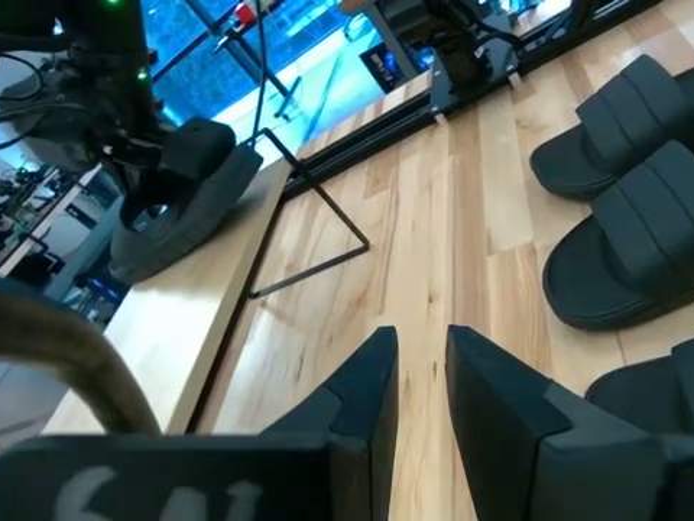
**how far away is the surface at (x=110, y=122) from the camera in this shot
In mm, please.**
Roughly 373 millimetres

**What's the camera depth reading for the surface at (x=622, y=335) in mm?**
Roughly 293 millimetres

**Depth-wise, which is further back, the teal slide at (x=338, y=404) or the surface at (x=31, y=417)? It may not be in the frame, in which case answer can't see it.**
can't see it

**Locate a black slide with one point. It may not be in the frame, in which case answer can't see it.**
(x=184, y=196)

